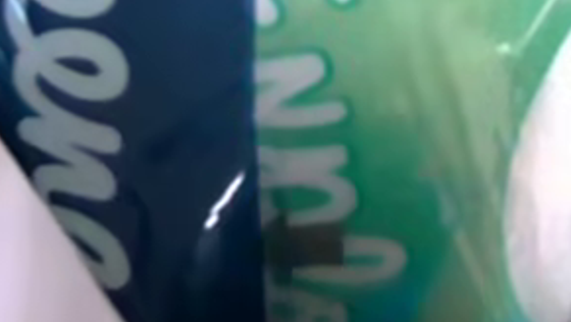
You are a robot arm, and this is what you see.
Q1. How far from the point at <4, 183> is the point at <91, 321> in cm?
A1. 10

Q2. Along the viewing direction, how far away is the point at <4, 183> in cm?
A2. 33

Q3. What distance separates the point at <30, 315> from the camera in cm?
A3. 36

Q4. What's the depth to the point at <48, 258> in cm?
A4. 36

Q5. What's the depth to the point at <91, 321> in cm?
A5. 38

